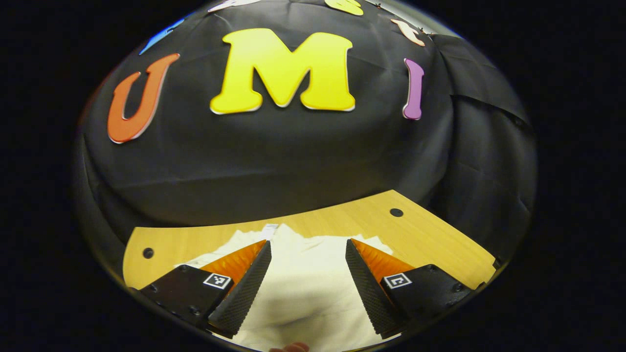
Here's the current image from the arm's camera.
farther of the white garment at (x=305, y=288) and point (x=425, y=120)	point (x=425, y=120)
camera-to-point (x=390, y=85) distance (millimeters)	382
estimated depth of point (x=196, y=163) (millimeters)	313
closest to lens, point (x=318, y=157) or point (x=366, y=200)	point (x=318, y=157)
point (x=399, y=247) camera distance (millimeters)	344
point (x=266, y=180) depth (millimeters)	399
